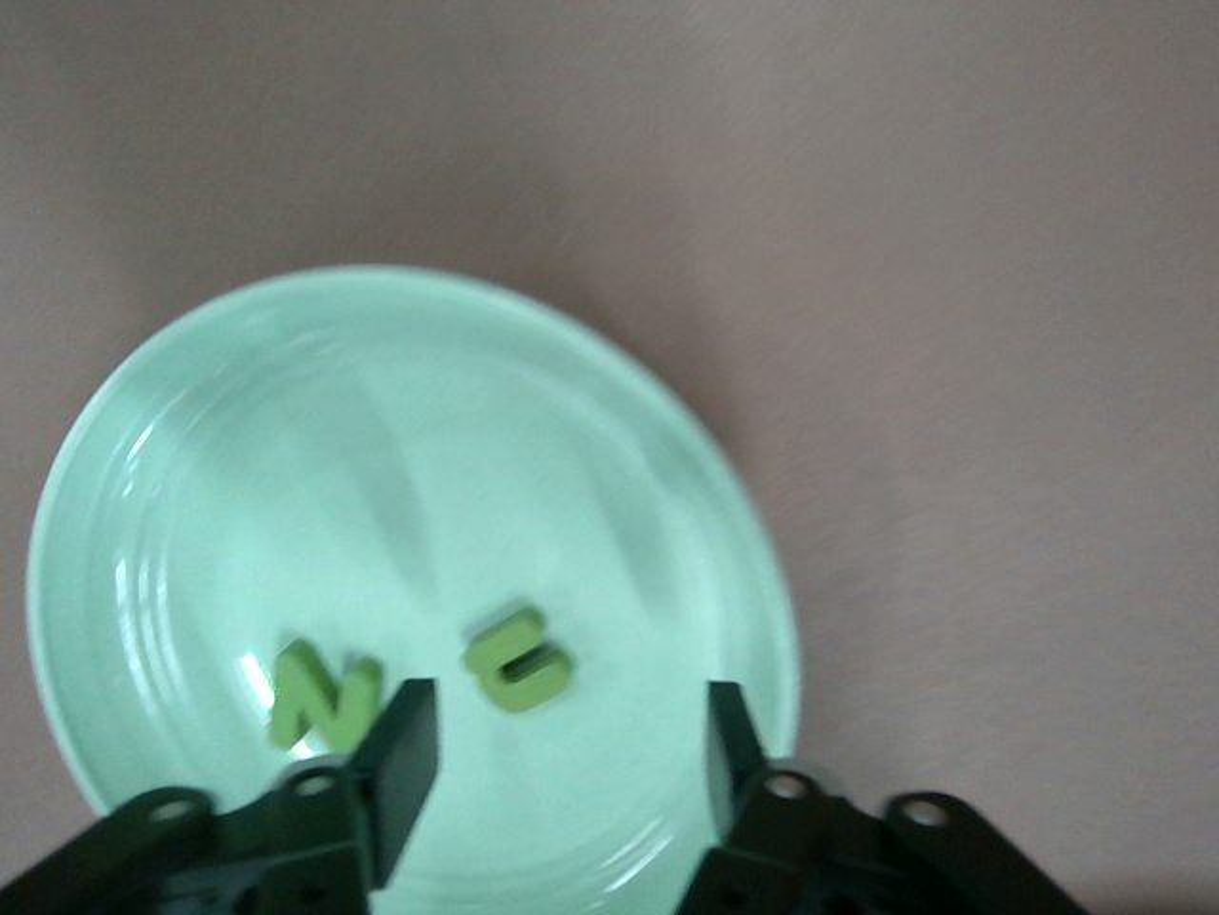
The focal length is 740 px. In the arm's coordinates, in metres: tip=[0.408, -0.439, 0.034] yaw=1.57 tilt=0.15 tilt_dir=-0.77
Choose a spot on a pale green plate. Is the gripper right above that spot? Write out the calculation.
Pale green plate: at (353, 458)
Spot straight below the gripper: (591, 670)
Offset right in the picture ~ -0.062 m
Offset up in the picture ~ 0.058 m
Picture right, in the arm's axes = (cos(yaw), sin(yaw)) = (cos(1.57), sin(1.57)) = (0.001, 1.000)
Picture up, in the arm's axes = (-sin(yaw), cos(yaw)) = (-1.000, 0.001)
Move = offset right * picture right + offset up * picture up = -0.062 * (0.001, 1.000) + 0.058 * (-1.000, 0.001) = (-0.058, -0.062) m
New position = tip + move = (0.408, -0.439) + (-0.058, -0.062) = (0.350, -0.501) m
Length of the move = sqrt((-0.058)**2 + (-0.062)**2) = 0.085 m
Lined up (within 0.02 m)? 0.085 >= 0.02, so no
